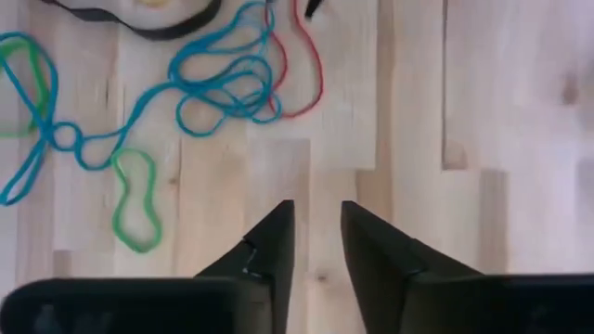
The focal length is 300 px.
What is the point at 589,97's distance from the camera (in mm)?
195

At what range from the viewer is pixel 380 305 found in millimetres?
72

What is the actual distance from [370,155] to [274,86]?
79 millimetres

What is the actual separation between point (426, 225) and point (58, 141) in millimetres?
257

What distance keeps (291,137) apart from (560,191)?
0.18 meters

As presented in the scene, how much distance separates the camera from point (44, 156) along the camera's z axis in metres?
0.21

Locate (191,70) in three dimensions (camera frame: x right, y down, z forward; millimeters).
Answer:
(-70, -64, 205)

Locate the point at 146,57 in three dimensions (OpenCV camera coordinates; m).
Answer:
(-0.102, -0.074, 0.206)

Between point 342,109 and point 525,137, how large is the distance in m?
0.12

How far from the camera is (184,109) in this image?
20.5cm

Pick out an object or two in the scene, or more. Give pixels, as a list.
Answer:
- tangled blue band [223,79]

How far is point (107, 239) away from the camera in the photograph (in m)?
0.20

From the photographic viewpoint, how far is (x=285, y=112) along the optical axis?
20.2 centimetres

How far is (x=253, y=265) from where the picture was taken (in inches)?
2.49

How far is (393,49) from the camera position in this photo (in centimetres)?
20.0
